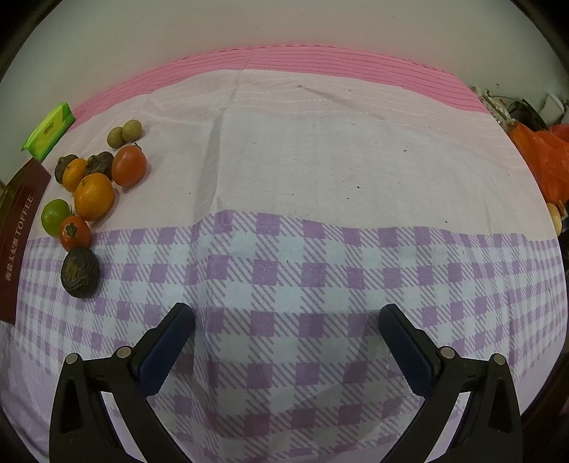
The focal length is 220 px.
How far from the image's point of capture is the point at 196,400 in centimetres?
8.5

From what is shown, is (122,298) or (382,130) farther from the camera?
(382,130)

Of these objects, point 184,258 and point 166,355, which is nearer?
point 166,355

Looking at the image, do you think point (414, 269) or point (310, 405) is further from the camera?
point (414, 269)

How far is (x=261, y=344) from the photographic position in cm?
9.8

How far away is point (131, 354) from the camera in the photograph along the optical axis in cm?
5.8

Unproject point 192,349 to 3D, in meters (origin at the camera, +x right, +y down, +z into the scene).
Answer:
(-0.048, 0.056, 0.097)

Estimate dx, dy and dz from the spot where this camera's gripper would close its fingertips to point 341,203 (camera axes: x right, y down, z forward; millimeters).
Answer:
(34, -60, 1)

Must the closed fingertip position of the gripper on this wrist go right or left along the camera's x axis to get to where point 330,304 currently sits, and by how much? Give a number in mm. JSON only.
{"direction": "right", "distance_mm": 22}

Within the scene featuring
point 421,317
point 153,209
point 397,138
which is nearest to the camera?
point 421,317

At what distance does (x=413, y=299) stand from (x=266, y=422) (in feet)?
0.334

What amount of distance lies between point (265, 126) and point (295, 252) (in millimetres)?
112

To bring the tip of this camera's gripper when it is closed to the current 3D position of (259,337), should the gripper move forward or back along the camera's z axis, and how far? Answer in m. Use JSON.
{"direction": "back", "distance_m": 0.030}

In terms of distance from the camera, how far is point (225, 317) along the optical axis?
4.02 inches

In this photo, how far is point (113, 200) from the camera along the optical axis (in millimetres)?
138

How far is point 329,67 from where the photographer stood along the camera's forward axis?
233 mm

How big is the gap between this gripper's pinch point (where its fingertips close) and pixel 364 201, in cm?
7.9

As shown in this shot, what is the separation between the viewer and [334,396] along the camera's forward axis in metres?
0.087

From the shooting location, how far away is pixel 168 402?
0.271 feet

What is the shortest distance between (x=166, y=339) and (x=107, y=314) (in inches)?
2.79

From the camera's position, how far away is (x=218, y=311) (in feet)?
0.338

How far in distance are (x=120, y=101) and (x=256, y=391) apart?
0.435 meters

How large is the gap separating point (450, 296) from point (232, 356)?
0.428ft

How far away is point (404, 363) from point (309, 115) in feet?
0.623

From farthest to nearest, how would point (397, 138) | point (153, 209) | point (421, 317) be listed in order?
point (397, 138) > point (153, 209) > point (421, 317)

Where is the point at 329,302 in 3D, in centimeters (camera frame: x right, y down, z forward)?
(2.3, 3.0, 10.6)

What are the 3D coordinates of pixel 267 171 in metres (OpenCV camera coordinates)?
(-0.011, -0.047, 0.141)
